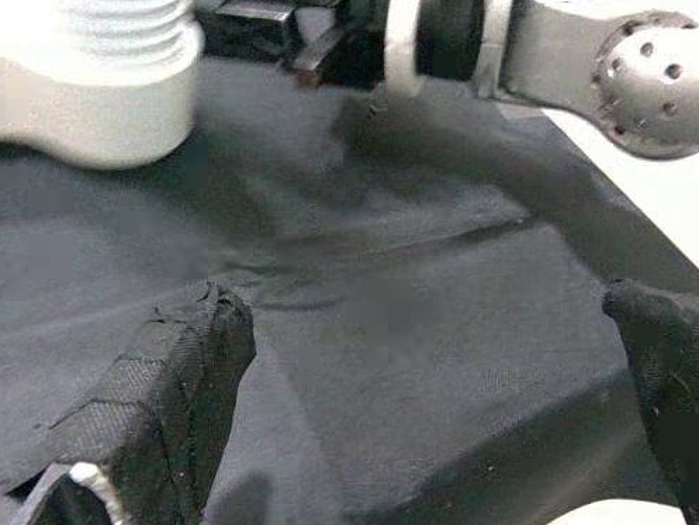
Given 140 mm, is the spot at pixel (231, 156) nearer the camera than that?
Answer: No.
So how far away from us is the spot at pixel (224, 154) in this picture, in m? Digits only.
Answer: 0.242
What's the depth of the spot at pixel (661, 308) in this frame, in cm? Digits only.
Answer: 8.7
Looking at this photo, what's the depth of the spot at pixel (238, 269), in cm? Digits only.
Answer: 20.4
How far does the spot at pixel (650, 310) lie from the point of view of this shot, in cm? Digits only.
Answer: 9.0
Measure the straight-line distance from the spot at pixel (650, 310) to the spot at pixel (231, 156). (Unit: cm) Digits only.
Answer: 18.7
